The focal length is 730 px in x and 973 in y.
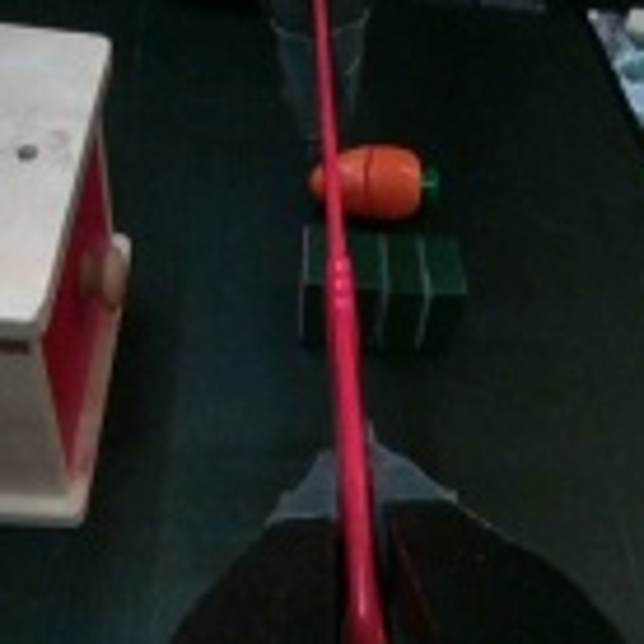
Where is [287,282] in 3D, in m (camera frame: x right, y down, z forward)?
(-0.023, -0.019, 0.490)

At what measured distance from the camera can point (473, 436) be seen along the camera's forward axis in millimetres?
436

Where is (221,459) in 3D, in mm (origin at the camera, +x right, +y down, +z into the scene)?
(-56, 58, 408)

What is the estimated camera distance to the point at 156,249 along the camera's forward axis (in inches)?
19.51

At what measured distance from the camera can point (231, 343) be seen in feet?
1.494

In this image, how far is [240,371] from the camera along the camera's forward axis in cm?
44.5

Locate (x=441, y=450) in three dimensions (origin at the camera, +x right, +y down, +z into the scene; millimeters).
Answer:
(70, 57, 428)

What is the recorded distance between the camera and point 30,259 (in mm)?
303

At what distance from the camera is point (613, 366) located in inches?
18.73

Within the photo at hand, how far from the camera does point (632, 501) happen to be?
41.9 cm

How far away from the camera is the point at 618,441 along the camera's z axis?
44.2cm

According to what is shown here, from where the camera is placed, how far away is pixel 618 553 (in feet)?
1.307
